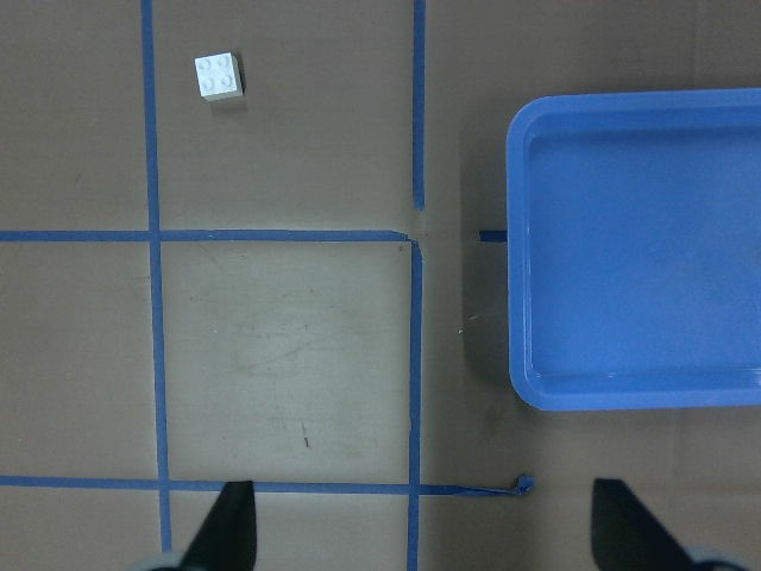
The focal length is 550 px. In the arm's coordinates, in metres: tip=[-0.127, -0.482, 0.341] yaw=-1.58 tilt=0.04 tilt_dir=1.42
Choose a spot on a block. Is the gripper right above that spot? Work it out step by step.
Block: pixel (218, 71)
Going straight down, the gripper lands at: (411, 312)
Offset right in the picture ≈ -0.168 m
Offset up in the picture ≈ 0.214 m
Picture right, in the arm's axes = (cos(yaw), sin(yaw)) = (cos(-1.58), sin(-1.58)) = (-0.009, -1.000)
Picture up, in the arm's axes = (-sin(yaw), cos(yaw)) = (1.000, -0.009)
Move = offset right × picture right + offset up × picture up = -0.168 × (-0.009, -1.000) + 0.214 × (1.000, -0.009) = (0.216, 0.166) m
Target = tip + move = (-0.127, -0.482) + (0.216, 0.166) = (0.089, -0.316) m
Distance to move = √(0.216² + 0.166²) = 0.272 m
Lined up (within 0.02 m)? 0.272 ≥ 0.02, so no
